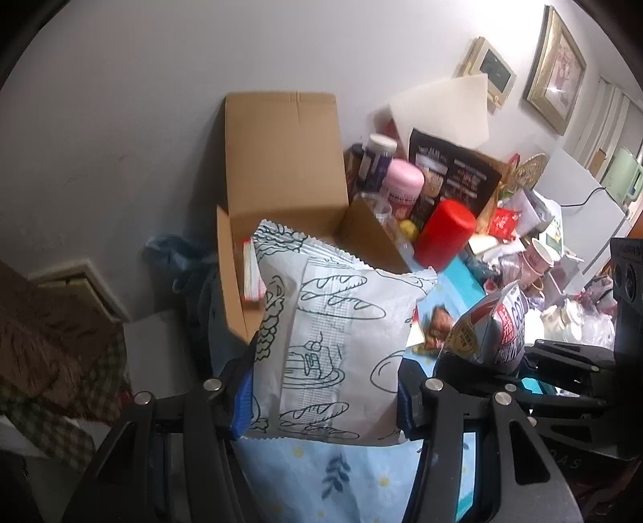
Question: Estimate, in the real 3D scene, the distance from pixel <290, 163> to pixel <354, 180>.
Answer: approx 0.152 m

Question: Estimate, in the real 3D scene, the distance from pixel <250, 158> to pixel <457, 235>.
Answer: approx 0.425 m

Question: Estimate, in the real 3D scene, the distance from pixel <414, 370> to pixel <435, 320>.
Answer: approx 0.362 m

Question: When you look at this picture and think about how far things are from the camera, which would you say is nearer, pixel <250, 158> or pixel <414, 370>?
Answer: Pixel <414, 370> is in front.

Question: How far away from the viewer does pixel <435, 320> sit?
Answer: Close to 0.405 m.

